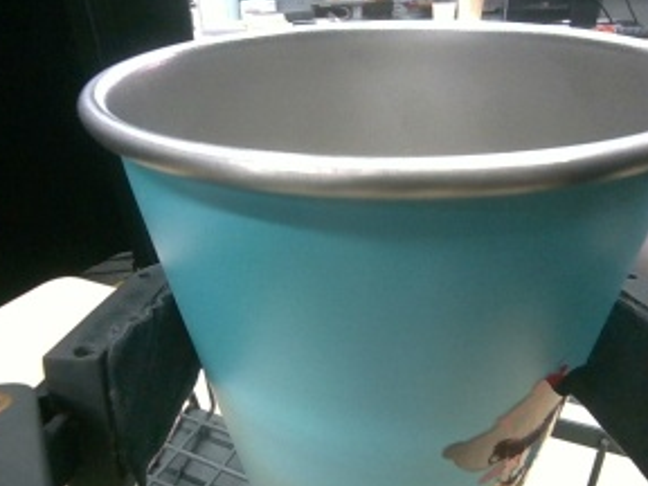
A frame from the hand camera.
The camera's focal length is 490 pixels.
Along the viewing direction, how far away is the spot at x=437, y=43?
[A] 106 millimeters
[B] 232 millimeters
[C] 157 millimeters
[A] 106 millimeters
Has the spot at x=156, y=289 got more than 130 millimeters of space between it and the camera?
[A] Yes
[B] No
[B] No
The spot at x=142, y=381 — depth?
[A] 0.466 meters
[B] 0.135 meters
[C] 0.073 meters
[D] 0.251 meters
[C] 0.073 meters
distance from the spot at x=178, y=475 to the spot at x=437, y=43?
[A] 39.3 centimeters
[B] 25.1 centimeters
[B] 25.1 centimeters
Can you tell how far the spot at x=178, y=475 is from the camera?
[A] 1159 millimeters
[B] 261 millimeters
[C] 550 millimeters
[B] 261 millimeters
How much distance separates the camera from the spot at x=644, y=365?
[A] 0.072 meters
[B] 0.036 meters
[A] 0.072 meters
